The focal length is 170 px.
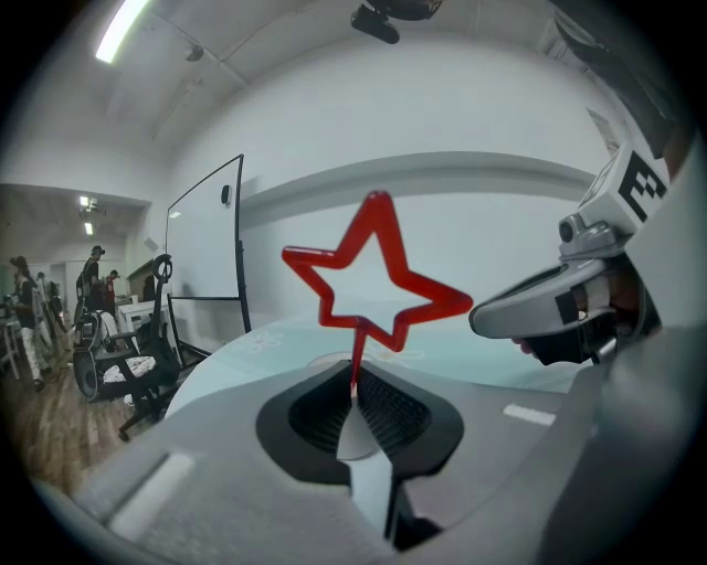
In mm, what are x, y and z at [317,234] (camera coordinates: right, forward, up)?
(-231, 1019, 290)

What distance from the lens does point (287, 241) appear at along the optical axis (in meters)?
1.078

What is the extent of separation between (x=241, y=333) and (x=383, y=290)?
1273mm

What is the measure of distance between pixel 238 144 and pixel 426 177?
151.2 cm

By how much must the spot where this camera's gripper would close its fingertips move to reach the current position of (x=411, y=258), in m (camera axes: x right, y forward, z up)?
(0.305, 0.773, 0.172)

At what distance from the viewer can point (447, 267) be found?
0.833 metres

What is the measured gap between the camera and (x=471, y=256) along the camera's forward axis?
0.794 meters

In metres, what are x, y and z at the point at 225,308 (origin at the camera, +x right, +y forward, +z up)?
(-1.176, 1.300, -0.259)

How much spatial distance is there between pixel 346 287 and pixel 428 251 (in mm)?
510

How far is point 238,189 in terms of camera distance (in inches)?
31.61

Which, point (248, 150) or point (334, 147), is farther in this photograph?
point (248, 150)

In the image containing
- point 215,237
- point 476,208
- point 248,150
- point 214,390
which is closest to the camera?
point 214,390

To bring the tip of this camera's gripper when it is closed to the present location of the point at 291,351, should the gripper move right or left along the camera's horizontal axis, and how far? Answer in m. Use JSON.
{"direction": "left", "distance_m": 0.171}

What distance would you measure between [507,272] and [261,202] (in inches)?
65.50

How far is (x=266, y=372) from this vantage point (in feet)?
0.988

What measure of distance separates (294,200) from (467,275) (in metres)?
1.179

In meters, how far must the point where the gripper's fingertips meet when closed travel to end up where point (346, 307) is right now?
0.755

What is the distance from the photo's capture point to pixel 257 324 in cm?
120.3

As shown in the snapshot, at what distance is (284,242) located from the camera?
1.086 meters

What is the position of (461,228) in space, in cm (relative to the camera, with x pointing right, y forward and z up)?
(58.2, 79.8, 28.0)

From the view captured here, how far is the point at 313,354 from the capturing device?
378 mm

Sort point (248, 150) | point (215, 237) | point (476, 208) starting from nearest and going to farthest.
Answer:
point (476, 208) → point (215, 237) → point (248, 150)

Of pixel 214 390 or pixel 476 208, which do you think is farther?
pixel 476 208

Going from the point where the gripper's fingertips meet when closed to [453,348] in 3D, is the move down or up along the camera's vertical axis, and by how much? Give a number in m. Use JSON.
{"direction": "down", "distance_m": 0.103}

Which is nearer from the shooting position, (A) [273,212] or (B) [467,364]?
(B) [467,364]

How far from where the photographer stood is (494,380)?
0.209m

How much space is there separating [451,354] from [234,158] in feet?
4.803
